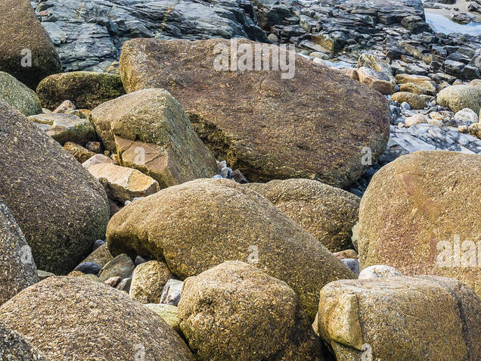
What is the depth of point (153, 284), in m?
3.635
